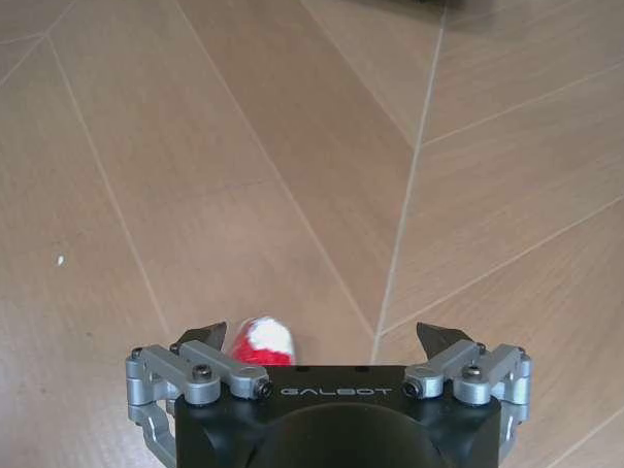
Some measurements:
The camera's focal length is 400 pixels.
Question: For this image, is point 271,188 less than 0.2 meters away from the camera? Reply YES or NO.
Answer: NO.

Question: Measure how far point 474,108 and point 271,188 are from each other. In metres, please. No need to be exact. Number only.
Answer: 0.25

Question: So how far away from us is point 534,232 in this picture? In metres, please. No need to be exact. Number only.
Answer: 0.39

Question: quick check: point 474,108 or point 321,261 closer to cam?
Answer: point 321,261

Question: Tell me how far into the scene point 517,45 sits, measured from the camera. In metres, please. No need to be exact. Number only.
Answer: 0.50

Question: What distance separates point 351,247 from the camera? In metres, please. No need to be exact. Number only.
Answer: 0.35

